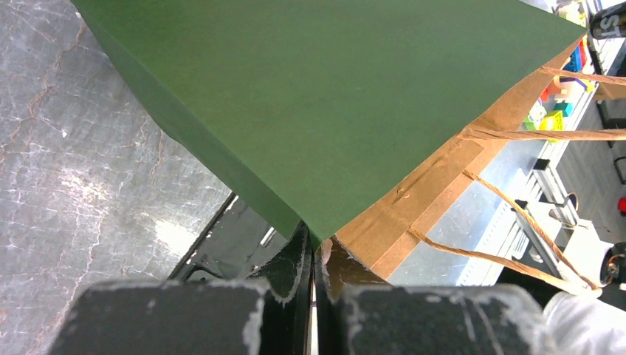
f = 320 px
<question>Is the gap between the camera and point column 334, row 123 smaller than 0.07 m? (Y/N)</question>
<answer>N</answer>
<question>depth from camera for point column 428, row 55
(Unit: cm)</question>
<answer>That's 14.1 cm.</answer>
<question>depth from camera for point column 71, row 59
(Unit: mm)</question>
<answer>Maybe 284 mm.</answer>
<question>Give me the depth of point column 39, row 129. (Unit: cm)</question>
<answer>It's roughly 27.9 cm from the lens.</answer>
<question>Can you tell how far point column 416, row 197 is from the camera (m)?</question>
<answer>0.222 m.</answer>
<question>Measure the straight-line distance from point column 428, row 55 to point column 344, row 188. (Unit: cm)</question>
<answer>Close to 7.8 cm.</answer>
